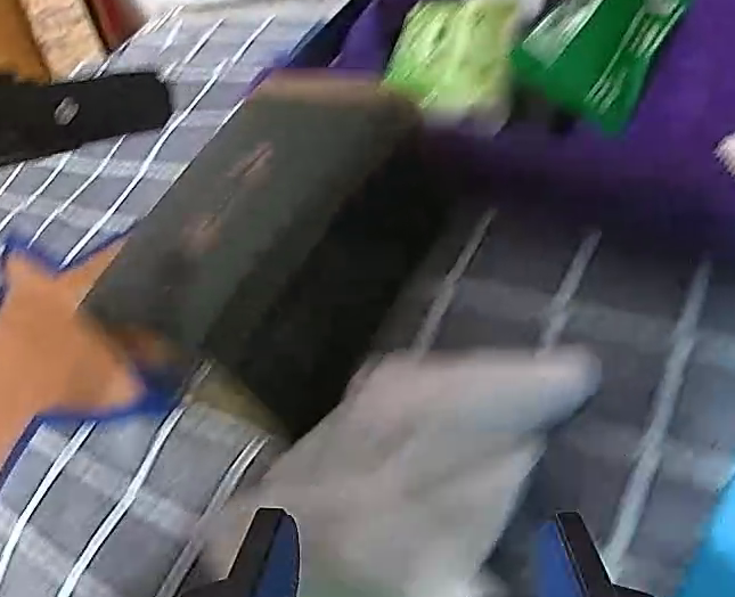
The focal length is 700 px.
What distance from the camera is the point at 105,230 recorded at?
35.6 cm

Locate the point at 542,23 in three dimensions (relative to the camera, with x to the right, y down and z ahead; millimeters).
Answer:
(70, -114, 267)

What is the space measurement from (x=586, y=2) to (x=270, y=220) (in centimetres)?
17.4

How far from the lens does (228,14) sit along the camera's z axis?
17.86 inches

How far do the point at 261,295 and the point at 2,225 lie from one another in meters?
0.285

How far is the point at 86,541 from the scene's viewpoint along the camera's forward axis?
242mm

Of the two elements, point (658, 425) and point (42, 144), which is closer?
point (42, 144)

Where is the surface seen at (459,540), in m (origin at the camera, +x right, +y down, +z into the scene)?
(0.024, 0.064, 0.177)

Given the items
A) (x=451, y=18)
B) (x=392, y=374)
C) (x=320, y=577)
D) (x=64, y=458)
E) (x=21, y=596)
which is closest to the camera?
(x=320, y=577)

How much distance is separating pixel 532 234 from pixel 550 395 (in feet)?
0.299

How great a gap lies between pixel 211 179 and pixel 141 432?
103 mm

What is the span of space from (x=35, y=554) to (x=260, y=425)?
116mm

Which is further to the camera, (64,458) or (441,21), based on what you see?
(441,21)

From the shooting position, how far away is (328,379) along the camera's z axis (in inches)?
9.17

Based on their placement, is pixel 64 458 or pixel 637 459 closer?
pixel 637 459

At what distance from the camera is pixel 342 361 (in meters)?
0.237

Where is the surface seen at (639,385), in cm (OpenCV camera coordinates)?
(8.4, 2.6, 20.4)

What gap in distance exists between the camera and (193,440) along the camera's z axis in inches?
9.99

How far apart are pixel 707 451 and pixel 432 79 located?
18.3 cm

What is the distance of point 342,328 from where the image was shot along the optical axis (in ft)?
0.763

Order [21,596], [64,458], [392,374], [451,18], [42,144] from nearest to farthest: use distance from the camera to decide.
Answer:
[42,144] → [392,374] → [21,596] → [64,458] → [451,18]

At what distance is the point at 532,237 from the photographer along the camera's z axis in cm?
25.3

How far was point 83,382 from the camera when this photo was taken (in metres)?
0.294
